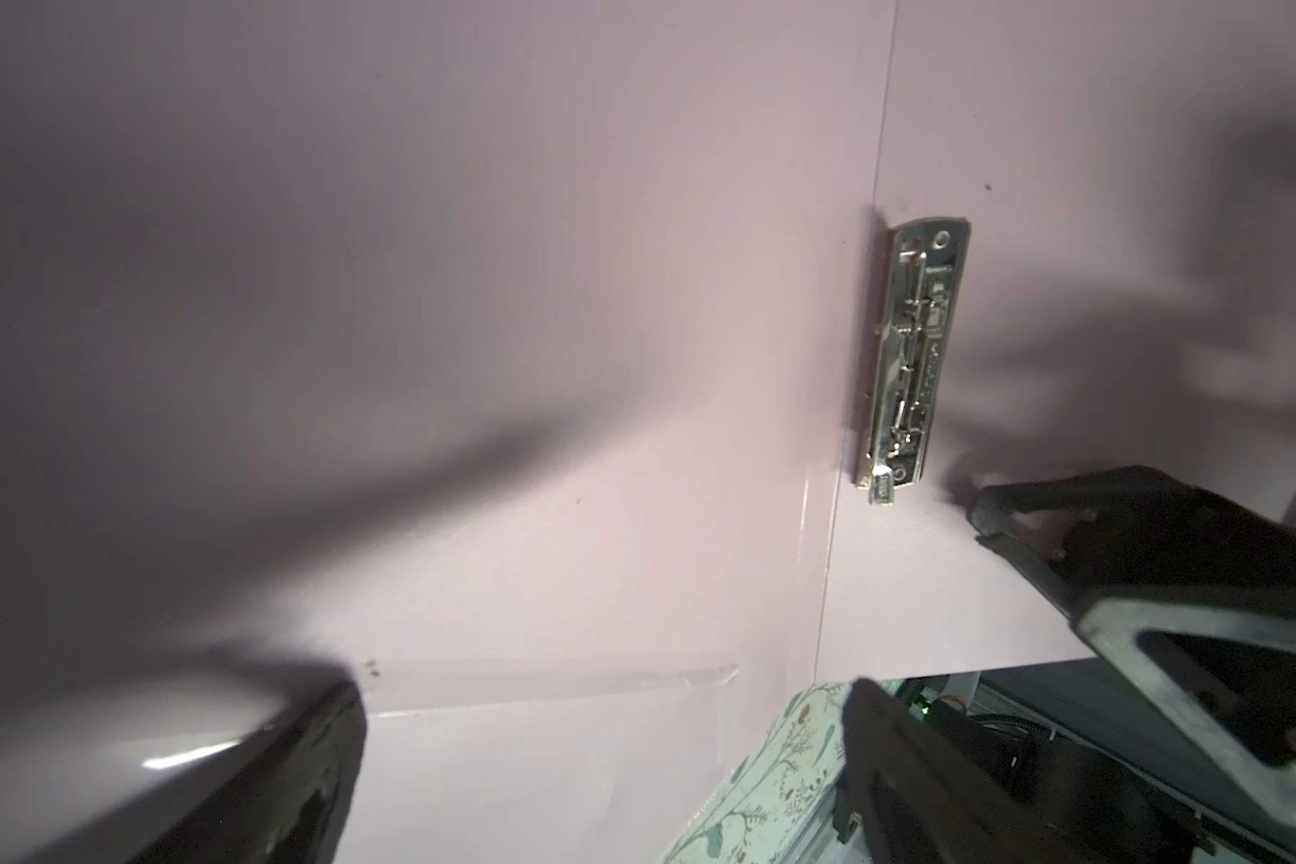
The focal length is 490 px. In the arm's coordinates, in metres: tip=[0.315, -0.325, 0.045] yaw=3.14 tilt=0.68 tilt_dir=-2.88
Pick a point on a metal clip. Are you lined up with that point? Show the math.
Metal clip: at (931, 240)
Where the gripper would land if lowered vertically: (517, 624)
Gap right in the image ≈ 0.141 m
Gap up in the image ≈ 0.084 m
Image right, in the arm's axes = (cos(yaw), sin(yaw)) = (cos(3.14), sin(3.14)) = (-1.000, 0.002)
Image up, in the arm's axes = (-sin(yaw), cos(yaw)) = (-0.002, -1.000)
Move = gap right × image right + gap up × image up = 0.141 × (-1.000, 0.002) + 0.084 × (-0.002, -1.000) = (-0.141, -0.084) m
Target = tip + move = (0.315, -0.325) + (-0.141, -0.084) = (0.174, -0.409) m
Length of the move = √((-0.141)² + (-0.084)²) = 0.164 m
Lined up (within 0.02 m)? 0.164 ≥ 0.02, so no
